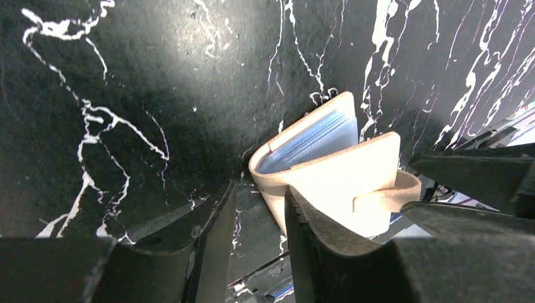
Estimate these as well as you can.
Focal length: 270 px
Is my end effector aligned on the card holder located at 340,177 inside 2 cm? Answer yes or no. no
Estimate the distance from the camera to the card holder located at 340,177. I need it in cm. Use a full sentence. The card holder located at 340,177 lies at roughly 14.9 cm from the camera.
